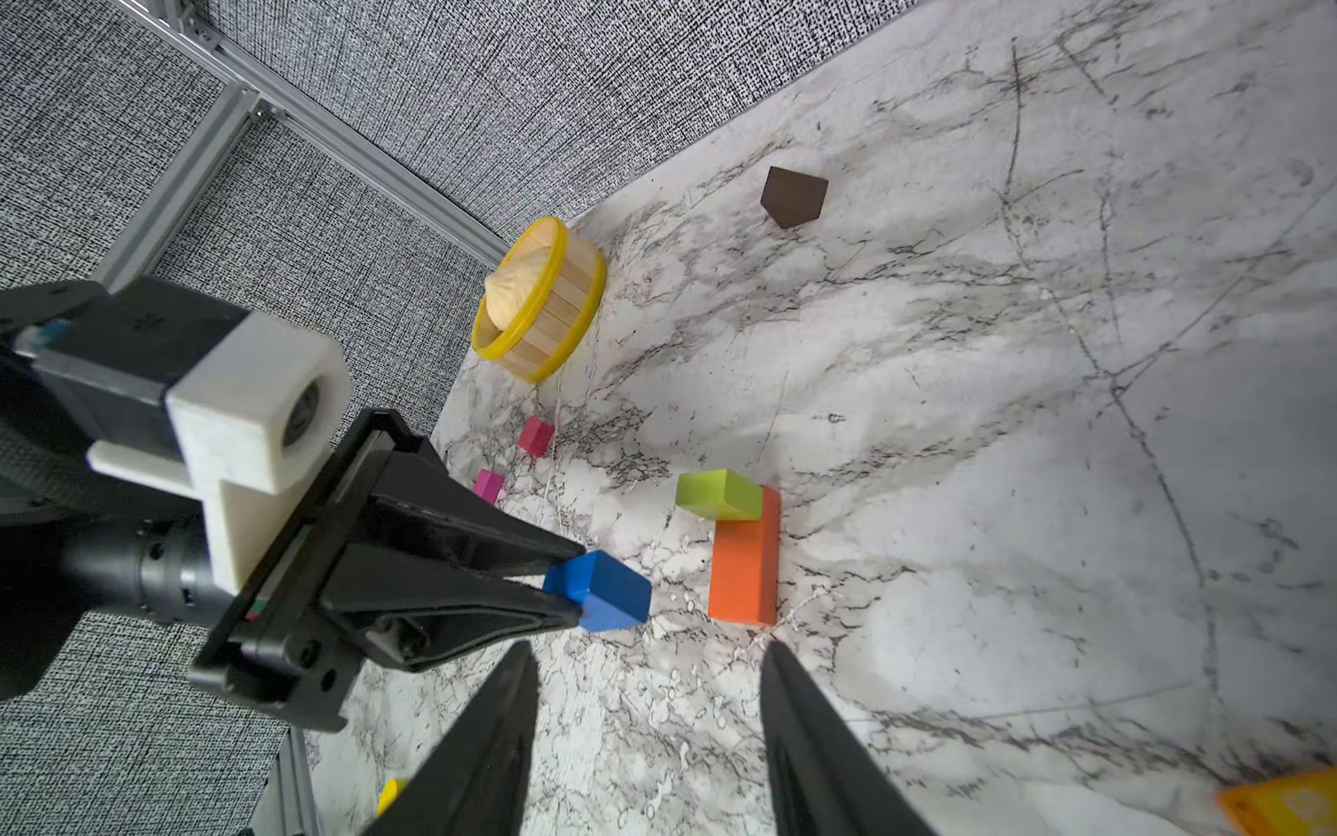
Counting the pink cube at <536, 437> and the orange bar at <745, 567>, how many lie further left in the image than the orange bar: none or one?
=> one
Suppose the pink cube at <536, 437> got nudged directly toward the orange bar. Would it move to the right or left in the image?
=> right
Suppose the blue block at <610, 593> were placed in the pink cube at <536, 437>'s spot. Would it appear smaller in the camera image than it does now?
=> yes
